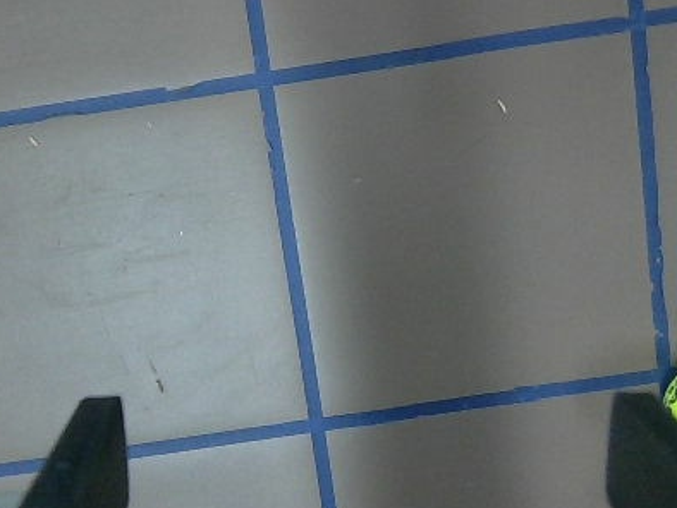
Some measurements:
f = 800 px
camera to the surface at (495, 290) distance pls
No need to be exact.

approximately 0.55 m

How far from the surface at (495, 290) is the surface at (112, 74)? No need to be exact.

approximately 0.29 m

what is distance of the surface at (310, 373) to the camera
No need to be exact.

approximately 0.55 m

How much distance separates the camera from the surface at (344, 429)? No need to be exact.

approximately 0.56 m

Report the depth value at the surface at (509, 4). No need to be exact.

approximately 0.51 m

